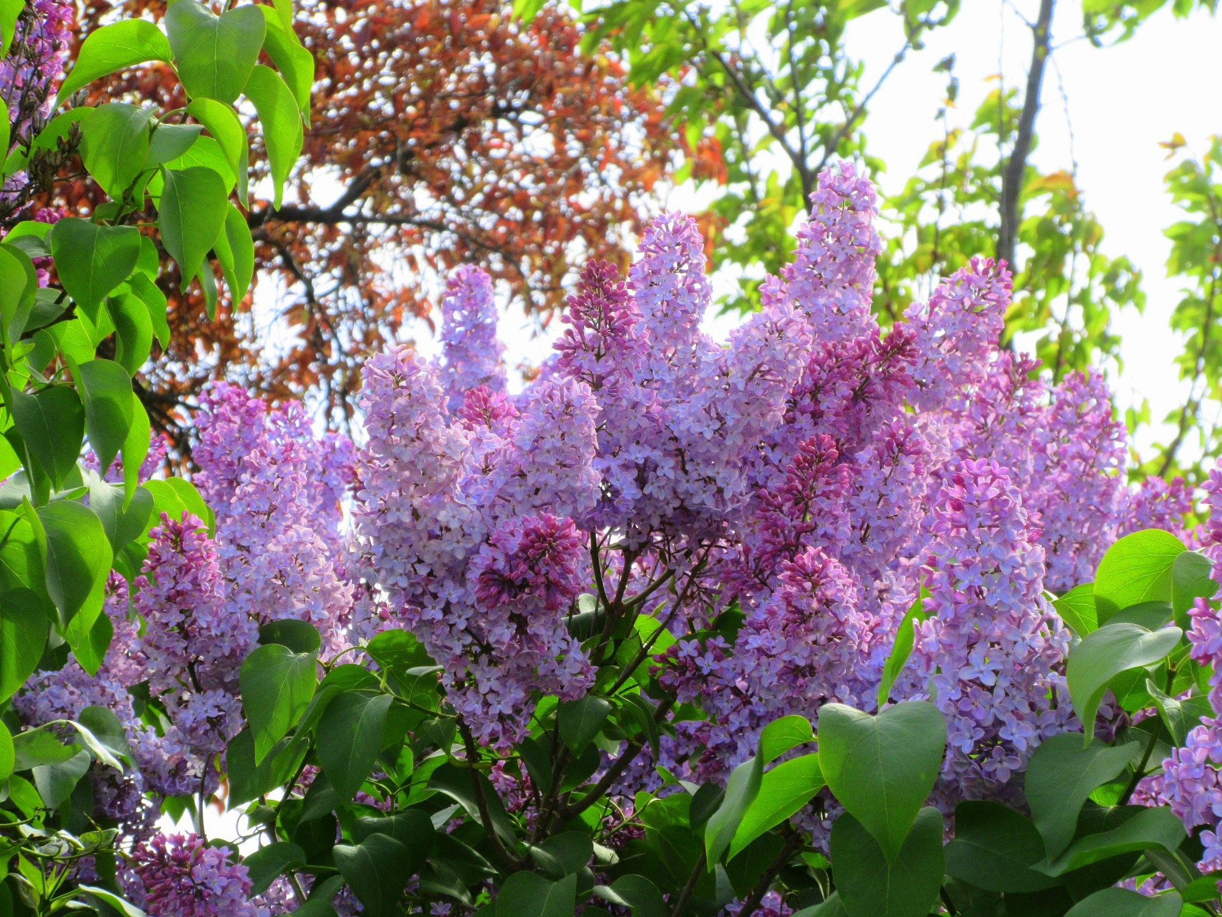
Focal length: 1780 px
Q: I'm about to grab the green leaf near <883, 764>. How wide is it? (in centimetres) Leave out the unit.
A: 6.9
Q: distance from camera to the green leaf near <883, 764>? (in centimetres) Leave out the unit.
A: 82.6
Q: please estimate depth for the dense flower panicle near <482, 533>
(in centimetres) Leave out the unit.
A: 100.8
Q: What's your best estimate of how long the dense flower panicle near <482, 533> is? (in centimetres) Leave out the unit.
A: 22.4
